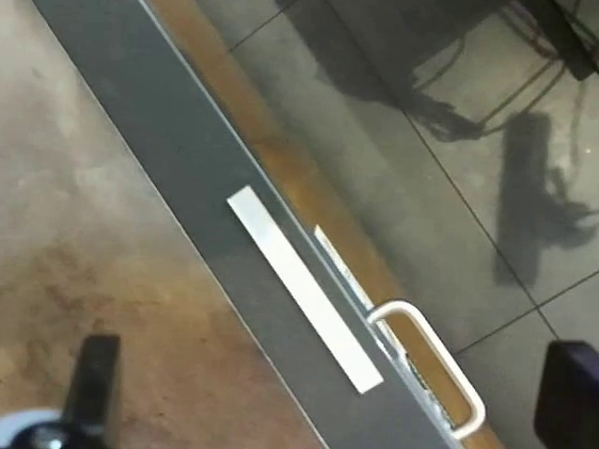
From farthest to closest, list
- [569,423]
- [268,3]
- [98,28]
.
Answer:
[268,3]
[98,28]
[569,423]

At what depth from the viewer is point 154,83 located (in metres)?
0.410

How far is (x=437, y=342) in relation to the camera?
1.699 feet

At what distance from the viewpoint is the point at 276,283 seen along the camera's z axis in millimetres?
416

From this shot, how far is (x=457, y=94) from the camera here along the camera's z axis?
48.95 inches

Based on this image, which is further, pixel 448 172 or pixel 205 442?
pixel 448 172

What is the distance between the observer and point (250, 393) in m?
0.422

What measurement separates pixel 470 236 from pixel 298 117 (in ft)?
1.064

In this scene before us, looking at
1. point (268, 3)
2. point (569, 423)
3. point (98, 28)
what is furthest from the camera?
point (268, 3)

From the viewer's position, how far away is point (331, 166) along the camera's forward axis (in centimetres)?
126.4

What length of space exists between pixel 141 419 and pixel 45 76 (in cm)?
19.6

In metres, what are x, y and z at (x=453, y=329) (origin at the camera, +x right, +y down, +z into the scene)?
(0.240, 0.168, 1.280)

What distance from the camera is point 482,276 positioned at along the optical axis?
1.270 meters

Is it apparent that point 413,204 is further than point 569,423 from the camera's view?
Yes

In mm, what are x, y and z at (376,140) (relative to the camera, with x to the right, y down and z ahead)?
(115, -129, 1257)

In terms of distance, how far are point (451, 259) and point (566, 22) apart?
1.214ft

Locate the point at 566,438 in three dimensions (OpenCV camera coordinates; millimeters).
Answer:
(51, 42, 156)

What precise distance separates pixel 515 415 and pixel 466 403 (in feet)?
2.646

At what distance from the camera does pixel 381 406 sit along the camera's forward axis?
1.381 ft

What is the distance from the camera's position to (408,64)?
4.075ft

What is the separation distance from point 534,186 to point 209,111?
93.0cm

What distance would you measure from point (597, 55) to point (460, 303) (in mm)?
401

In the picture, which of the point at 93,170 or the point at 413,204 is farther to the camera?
the point at 413,204
